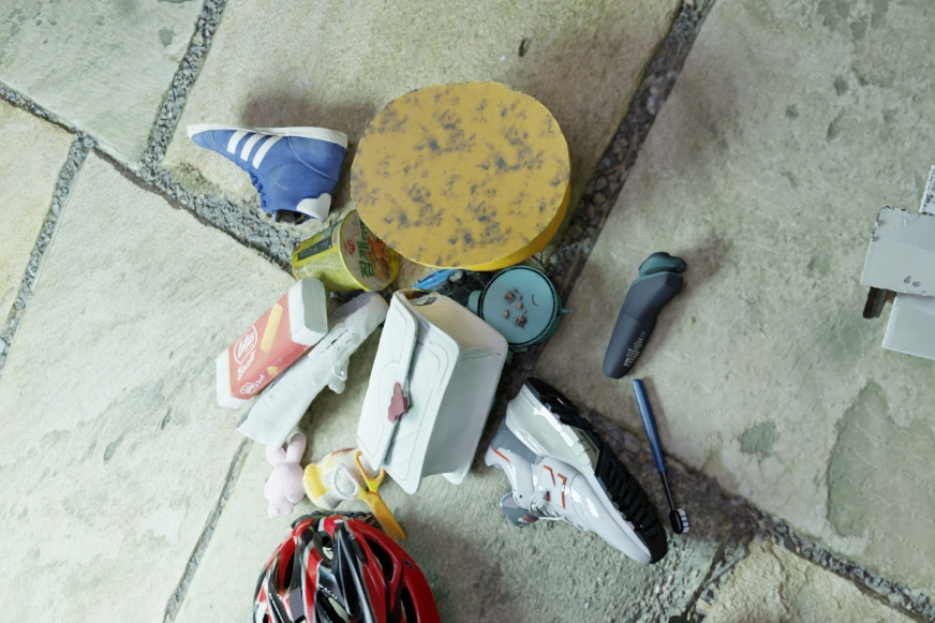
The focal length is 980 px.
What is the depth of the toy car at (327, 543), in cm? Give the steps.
Edge pixels: (290, 525), (381, 527)
Actual size across the line of sight ≈ 11.1 cm
Apparent size = √((381 - 290)² + (527 - 525)²) = 91 px
Distance = focal length × actual size / apparent size = 980 × 11.1 / 91 = 119.5 cm
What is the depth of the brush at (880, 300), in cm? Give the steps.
Edge pixels: (877, 286), (868, 319)
Actual size across the line of sight ≈ 3.0 cm
Apparent size = √((877 - 868)² + (319 - 286)²) = 34 px
Distance = focal length × actual size / apparent size = 980 × 3.0 / 34 = 86.5 cm
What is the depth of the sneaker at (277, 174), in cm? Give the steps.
Edge pixels: (188, 136), (348, 141)
Actual size across the line of sight ≈ 20.7 cm
Apparent size = √((348 - 188)² + (141 - 136)²) = 160 px
Distance = focal length × actual size / apparent size = 980 × 20.7 / 160 = 126.8 cm
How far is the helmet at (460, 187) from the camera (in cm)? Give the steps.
Edge pixels: (350, 174), (571, 174)
Actual size across the line of sight ≈ 24.2 cm
Apparent size = 571 - 350 = 221 px
Distance = focal length × actual size / apparent size = 980 × 24.2 / 221 = 107.3 cm
